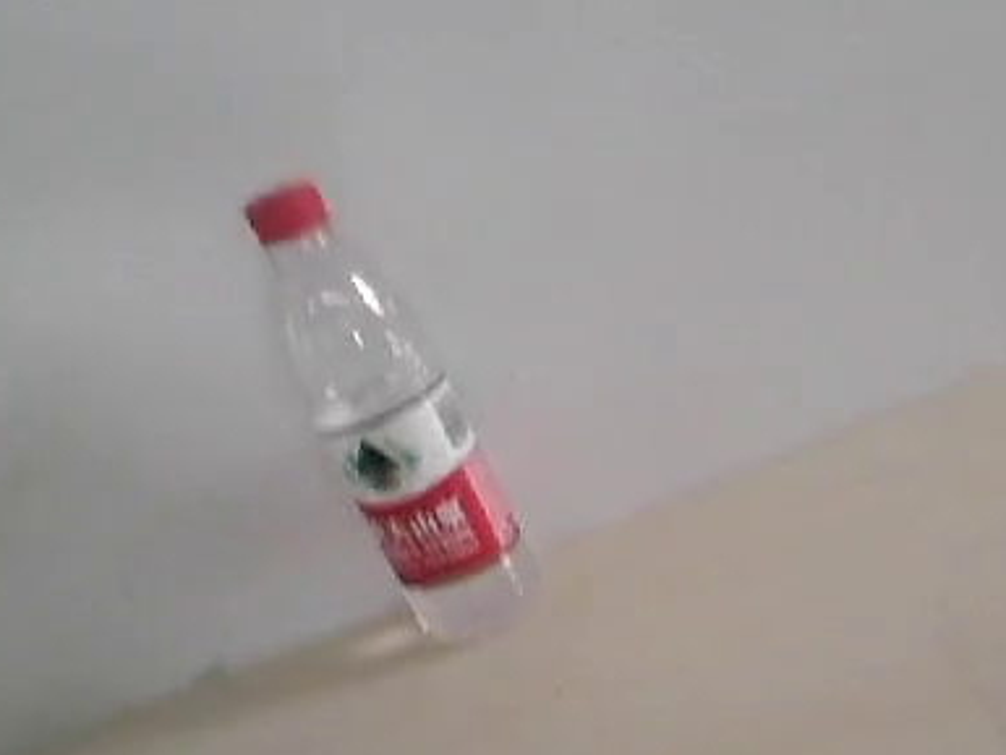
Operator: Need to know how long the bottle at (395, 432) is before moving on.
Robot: 221 mm or so.
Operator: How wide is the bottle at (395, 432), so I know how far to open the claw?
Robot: It measures about 61 mm.
